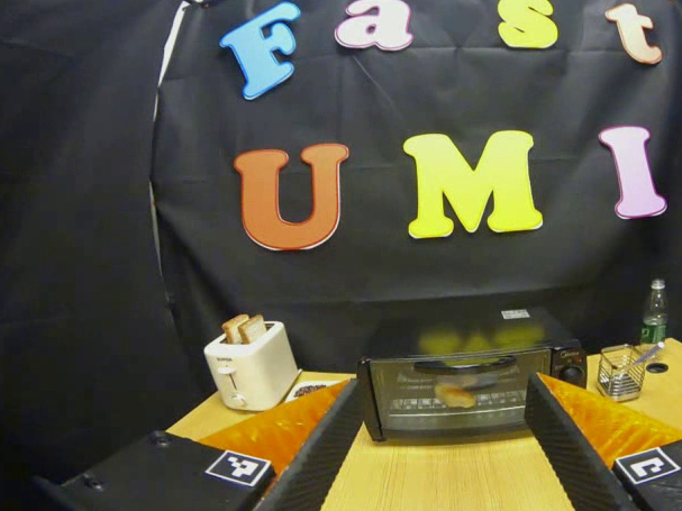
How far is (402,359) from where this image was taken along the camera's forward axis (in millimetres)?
465

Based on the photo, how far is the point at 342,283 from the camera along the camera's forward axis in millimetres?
879

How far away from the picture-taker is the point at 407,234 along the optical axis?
0.854m

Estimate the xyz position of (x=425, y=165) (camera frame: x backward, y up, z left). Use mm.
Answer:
(-838, 252, -202)

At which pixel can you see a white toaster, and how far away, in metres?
(251, 363), 0.614 metres

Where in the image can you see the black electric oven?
(464,383)

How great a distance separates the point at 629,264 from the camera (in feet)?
2.227

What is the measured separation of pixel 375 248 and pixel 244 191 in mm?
384

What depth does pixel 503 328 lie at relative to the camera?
523 millimetres

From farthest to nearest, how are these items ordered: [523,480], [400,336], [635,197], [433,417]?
[635,197]
[400,336]
[433,417]
[523,480]

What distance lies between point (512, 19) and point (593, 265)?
0.846m

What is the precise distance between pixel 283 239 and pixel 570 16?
1.142 metres

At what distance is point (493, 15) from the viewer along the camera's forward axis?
29.75 inches

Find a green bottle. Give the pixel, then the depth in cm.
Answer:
(654,313), 49.9 cm

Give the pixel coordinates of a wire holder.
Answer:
(621,372)

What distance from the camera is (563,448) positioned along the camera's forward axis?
0.268 feet

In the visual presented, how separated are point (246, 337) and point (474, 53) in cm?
96.5

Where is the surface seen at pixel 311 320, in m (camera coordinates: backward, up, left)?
(-0.895, -0.185, 0.079)

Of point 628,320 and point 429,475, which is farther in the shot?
point 628,320

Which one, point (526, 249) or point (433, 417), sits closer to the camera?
point (433, 417)

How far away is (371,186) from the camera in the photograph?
86.5cm
